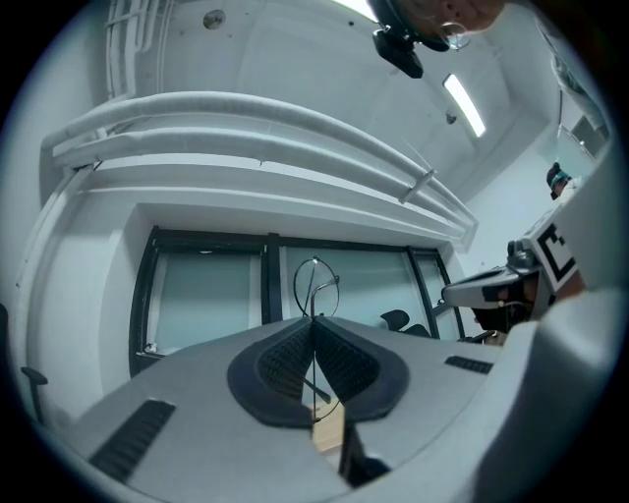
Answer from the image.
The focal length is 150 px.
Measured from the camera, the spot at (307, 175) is 93.4 centimetres away.
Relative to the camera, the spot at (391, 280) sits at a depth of 140.3 centimetres.
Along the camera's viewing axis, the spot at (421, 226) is 157.7 centimetres out.
